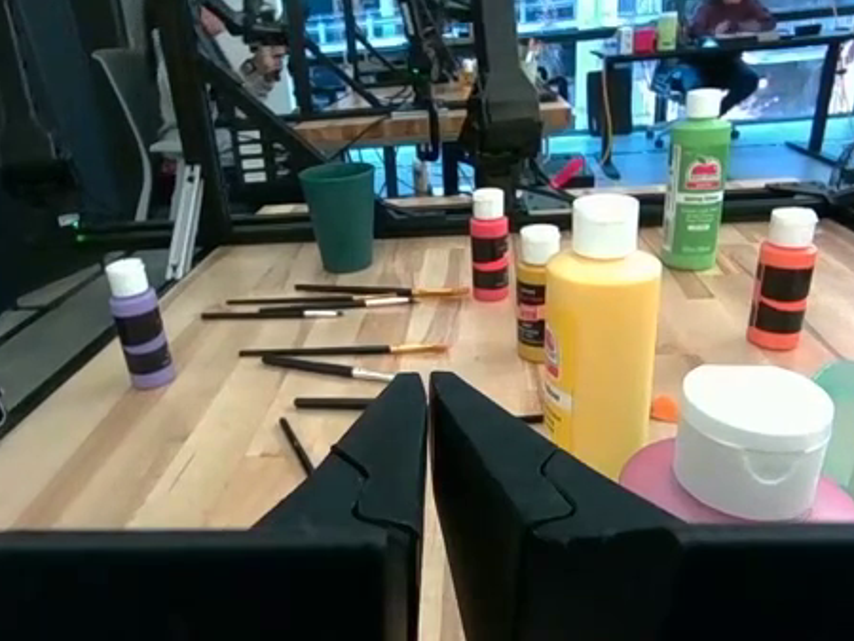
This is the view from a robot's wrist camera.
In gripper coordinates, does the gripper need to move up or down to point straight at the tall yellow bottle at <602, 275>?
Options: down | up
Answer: down
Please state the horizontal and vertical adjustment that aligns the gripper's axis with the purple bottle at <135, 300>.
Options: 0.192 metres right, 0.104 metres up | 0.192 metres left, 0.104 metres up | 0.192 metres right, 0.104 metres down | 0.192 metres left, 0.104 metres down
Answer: 0.192 metres left, 0.104 metres down
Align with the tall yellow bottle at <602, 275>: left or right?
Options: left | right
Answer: right
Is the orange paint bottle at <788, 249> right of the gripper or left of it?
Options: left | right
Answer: right
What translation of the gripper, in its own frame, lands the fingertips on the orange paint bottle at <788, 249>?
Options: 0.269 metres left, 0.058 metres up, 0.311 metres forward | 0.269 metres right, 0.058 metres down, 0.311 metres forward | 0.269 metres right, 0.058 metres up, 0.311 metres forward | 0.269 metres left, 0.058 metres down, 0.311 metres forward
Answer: 0.269 metres right, 0.058 metres down, 0.311 metres forward
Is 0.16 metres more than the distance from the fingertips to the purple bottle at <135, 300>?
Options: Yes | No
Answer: No
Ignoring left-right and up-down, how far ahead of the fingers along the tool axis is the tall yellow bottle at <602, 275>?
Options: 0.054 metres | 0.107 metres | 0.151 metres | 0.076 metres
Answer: 0.151 metres
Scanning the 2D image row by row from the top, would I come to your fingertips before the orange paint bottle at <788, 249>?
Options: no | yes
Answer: no
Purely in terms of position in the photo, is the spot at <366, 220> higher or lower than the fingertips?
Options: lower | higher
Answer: higher
